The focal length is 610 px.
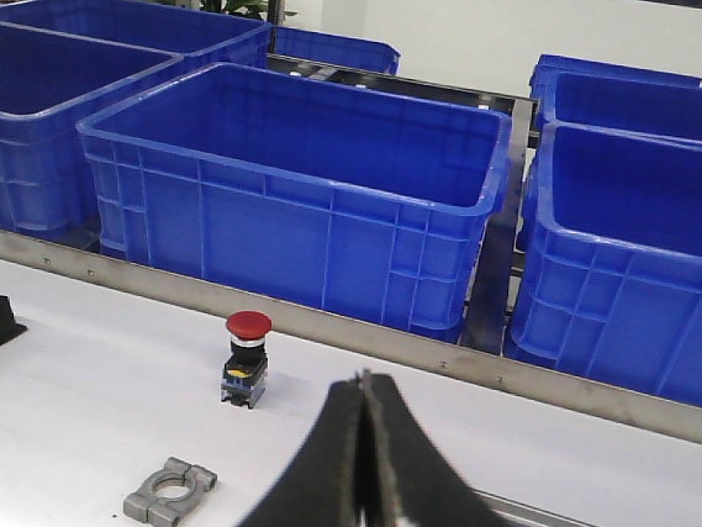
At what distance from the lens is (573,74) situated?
104.2 cm

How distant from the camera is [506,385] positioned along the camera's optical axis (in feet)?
1.978

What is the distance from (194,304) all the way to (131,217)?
0.374 ft

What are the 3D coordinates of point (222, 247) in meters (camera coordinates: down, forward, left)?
(-0.017, 0.638, 0.135)

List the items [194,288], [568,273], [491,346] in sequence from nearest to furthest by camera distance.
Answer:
[568,273] < [491,346] < [194,288]

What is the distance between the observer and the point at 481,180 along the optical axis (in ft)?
2.719

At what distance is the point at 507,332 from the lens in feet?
2.065

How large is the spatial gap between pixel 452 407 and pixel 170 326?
0.297m

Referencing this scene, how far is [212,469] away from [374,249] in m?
0.244

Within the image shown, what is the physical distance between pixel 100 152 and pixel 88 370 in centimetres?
22.1

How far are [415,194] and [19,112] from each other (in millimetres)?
666

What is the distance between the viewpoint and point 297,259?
2.026ft

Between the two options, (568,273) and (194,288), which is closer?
(568,273)

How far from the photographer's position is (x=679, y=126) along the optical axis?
103.0 centimetres

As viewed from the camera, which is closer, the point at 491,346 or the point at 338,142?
the point at 491,346

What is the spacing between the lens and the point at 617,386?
573 millimetres

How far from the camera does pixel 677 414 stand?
0.566 m

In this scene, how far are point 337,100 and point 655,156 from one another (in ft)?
1.364

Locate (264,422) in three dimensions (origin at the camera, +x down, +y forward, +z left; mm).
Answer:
(134, 514, 73)

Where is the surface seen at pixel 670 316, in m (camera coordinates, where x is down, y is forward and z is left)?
(0.046, 0.532, -0.277)

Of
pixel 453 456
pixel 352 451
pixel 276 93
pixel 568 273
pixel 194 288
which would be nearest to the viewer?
pixel 352 451

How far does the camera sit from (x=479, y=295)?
2.245 feet

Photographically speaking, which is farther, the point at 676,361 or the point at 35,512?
the point at 676,361
